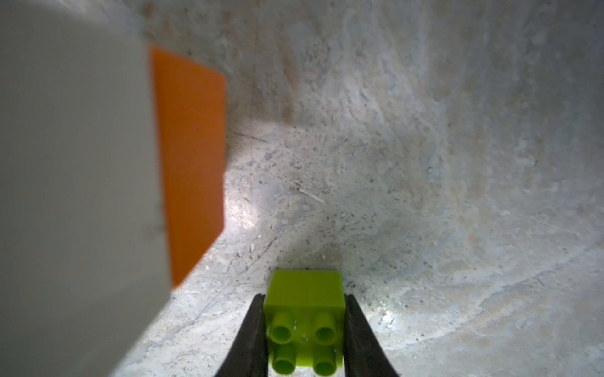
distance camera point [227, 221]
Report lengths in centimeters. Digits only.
9.3
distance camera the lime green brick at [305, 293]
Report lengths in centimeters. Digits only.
8.5
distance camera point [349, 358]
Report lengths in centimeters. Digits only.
7.4
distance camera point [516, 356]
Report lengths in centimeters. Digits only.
11.5
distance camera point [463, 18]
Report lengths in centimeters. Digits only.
7.1
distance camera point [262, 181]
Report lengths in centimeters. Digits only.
8.8
